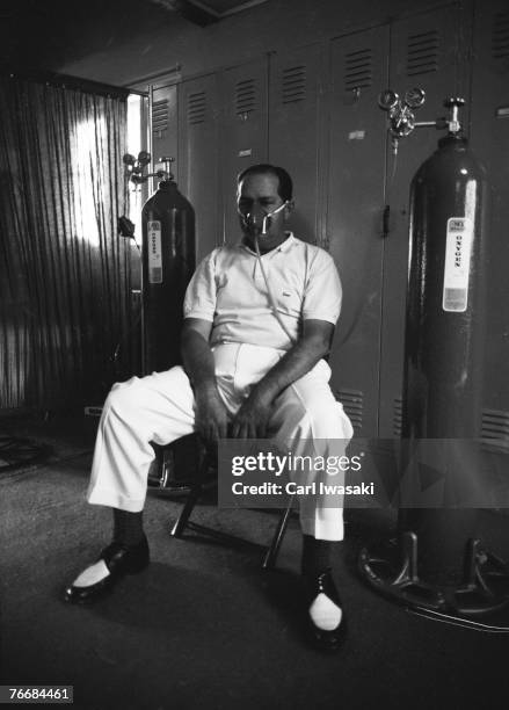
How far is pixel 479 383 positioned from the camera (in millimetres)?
1735

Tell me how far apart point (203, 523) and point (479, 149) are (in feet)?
6.70

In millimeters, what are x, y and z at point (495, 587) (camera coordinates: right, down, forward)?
(796, 767, 1776)

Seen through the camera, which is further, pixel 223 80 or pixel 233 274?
pixel 223 80

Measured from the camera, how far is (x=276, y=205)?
216 centimetres

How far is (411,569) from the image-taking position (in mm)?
1770

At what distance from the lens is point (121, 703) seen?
4.22 feet

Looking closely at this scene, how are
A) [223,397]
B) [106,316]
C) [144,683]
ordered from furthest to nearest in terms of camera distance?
1. [106,316]
2. [223,397]
3. [144,683]

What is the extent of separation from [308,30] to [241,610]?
9.79ft

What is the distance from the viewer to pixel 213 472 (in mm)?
2576

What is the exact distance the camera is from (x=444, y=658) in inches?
57.4

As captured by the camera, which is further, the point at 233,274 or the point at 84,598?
the point at 233,274

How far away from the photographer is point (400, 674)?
4.58ft

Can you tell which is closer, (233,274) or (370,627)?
(370,627)

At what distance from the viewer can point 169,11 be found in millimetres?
3436

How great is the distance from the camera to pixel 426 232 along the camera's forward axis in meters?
1.68

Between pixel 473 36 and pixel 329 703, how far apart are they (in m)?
2.59

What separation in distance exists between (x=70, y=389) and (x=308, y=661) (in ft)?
9.86

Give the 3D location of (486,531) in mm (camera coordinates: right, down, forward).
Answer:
(970, 740, 2252)

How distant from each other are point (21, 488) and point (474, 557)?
2.09 meters

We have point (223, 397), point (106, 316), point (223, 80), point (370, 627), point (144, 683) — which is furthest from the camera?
point (106, 316)

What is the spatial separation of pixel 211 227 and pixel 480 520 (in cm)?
220

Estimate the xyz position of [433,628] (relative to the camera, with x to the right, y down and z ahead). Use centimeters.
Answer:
(53, 81, 159)
